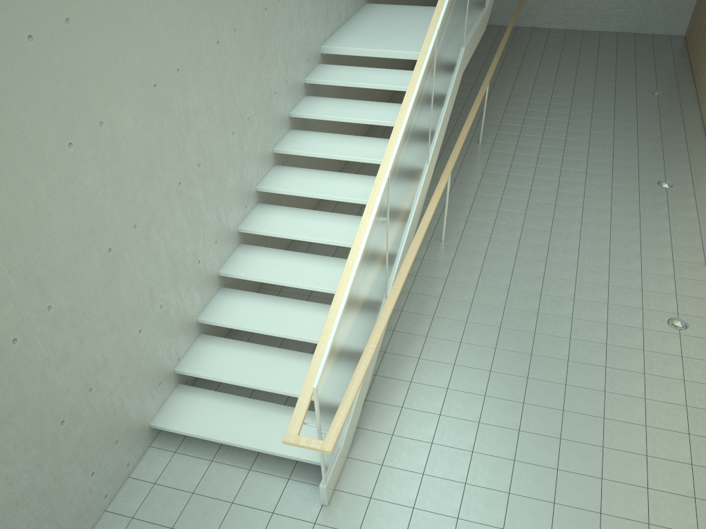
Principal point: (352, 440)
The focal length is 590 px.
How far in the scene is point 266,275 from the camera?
513 cm

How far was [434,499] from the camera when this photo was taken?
4296 millimetres

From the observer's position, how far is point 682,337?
5.42 m

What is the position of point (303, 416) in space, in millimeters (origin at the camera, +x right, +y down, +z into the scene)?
(-307, -145, 3646)

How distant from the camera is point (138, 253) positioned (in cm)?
406

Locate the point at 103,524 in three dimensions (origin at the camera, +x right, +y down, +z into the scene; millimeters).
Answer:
(-1797, 612, 4222)

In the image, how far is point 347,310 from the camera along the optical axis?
3776 millimetres

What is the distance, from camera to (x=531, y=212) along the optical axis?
7.00m

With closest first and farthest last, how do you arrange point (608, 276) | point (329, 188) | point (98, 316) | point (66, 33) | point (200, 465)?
point (66, 33) → point (98, 316) → point (200, 465) → point (329, 188) → point (608, 276)

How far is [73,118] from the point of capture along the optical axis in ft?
10.7

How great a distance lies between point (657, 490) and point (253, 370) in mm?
3223

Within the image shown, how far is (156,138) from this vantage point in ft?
13.1

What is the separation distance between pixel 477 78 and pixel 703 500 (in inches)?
348

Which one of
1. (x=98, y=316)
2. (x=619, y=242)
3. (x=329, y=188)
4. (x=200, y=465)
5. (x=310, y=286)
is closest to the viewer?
(x=98, y=316)

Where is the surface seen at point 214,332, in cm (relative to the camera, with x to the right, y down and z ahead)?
(-127, -98, 537)

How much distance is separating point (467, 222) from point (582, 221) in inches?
52.2

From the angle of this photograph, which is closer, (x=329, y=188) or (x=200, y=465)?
(x=200, y=465)

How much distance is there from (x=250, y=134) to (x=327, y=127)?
217 cm

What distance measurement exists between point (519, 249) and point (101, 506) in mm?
5021

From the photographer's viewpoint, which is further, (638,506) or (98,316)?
(638,506)

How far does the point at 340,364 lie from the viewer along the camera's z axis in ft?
12.7

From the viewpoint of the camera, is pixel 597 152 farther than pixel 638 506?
Yes

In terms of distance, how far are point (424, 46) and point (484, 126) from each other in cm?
419
